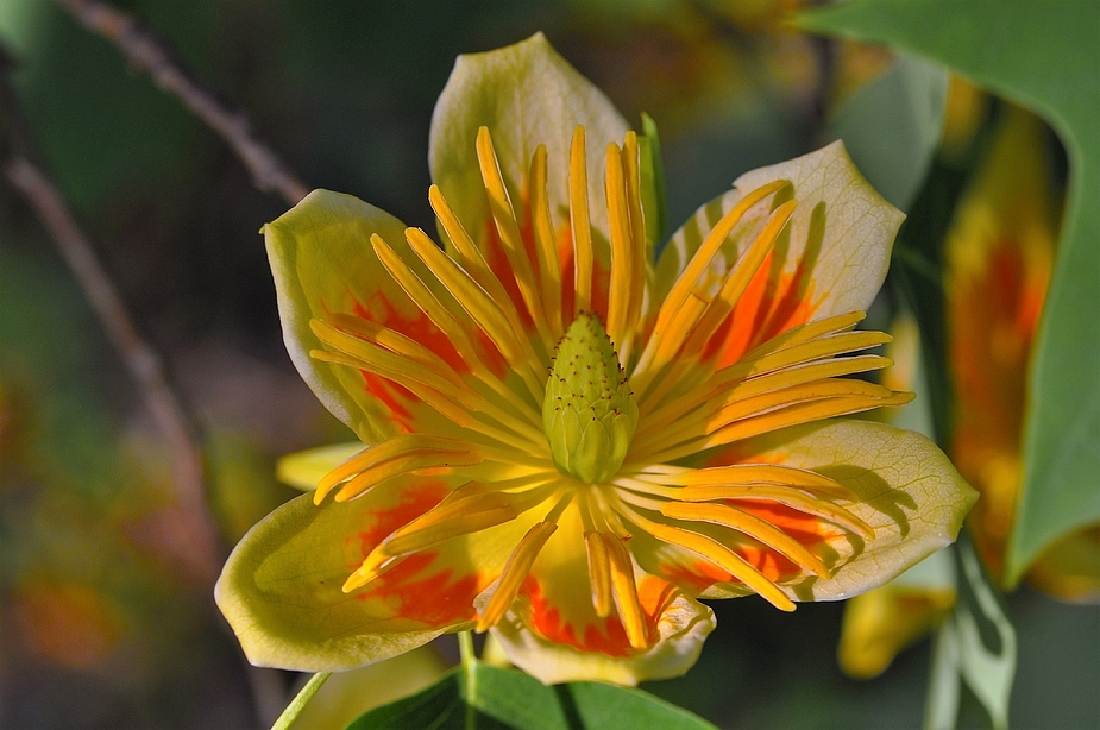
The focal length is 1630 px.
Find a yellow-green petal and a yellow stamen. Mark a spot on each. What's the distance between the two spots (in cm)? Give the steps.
Yellow-green petal: pixel (884, 501), depth ≈ 17.3 cm
Yellow stamen: pixel (761, 372), depth ≈ 18.0 cm
Difference across the image ≈ 1.8 cm
Depth difference = 18.0 - 17.3 = 0.7 cm
Distance = sqrt(difference across the image^2 + depth difference^2) = sqrt(1.8^2 + 0.7^2) = 1.9 cm
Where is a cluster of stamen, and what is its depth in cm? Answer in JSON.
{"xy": [627, 403], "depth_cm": 18.7}
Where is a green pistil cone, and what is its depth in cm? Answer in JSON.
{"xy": [588, 404], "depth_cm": 18.3}
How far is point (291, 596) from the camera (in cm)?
16.5
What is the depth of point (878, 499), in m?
0.173
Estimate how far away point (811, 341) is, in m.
0.176
